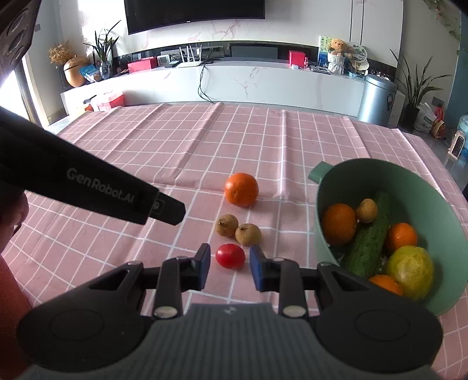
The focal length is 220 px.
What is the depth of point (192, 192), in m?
0.31
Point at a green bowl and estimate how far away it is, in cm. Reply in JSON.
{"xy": [330, 187], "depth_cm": 21.4}
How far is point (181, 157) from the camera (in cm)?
36.9
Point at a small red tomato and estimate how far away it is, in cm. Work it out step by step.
Position in the image: (230, 256)
Opposite edges: (228, 269), (232, 243)
Size in pixels = sqrt((232 - 228)**2 + (269 - 243)**2) = 26 px
Physical size ~ 2.7 cm
Distance = focal length * physical size / size in pixels = 220 * 2.7 / 26 = 22.8 cm
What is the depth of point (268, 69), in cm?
139.8
